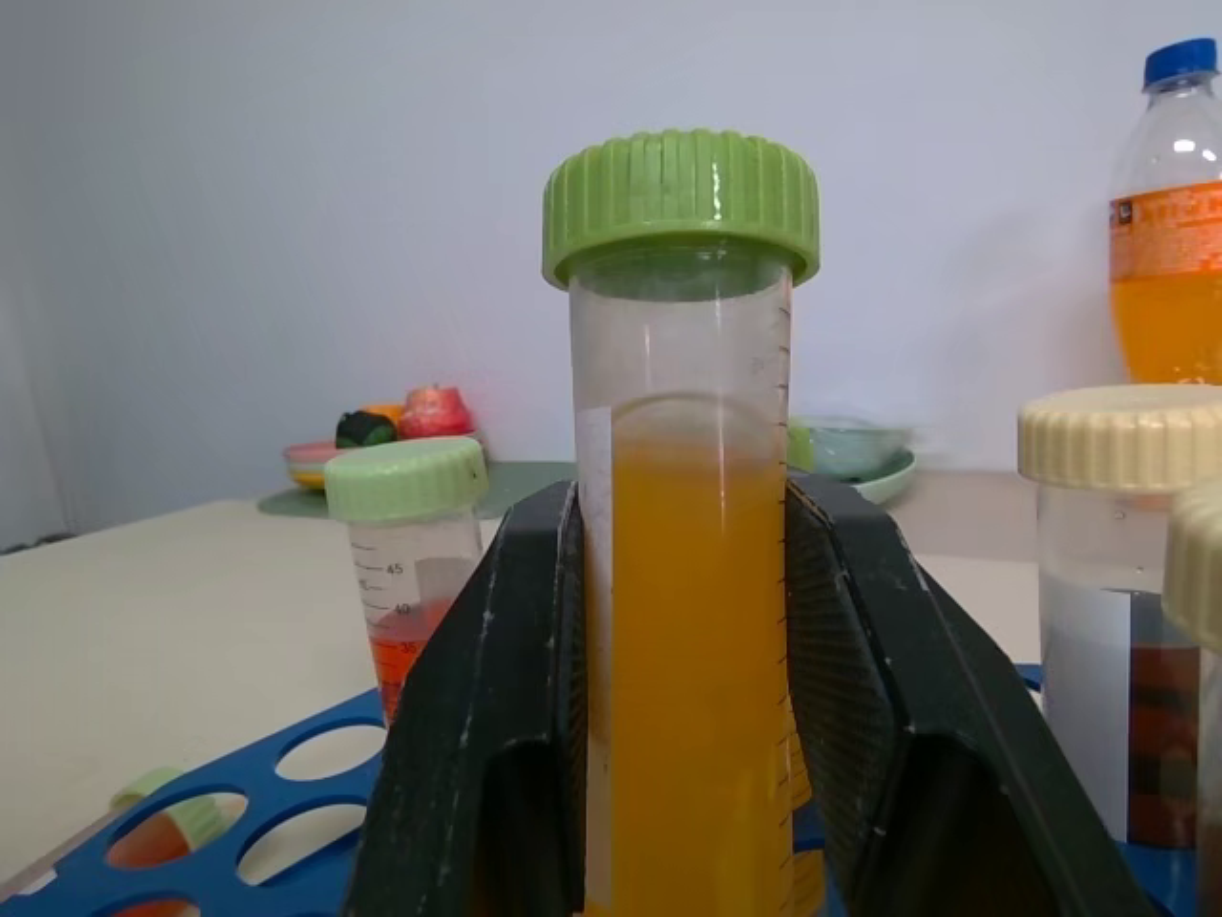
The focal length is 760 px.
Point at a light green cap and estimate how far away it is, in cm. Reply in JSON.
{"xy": [673, 182], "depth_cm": 7.4}
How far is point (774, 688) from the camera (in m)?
0.09
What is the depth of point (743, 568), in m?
0.08
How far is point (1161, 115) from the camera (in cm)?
40.9
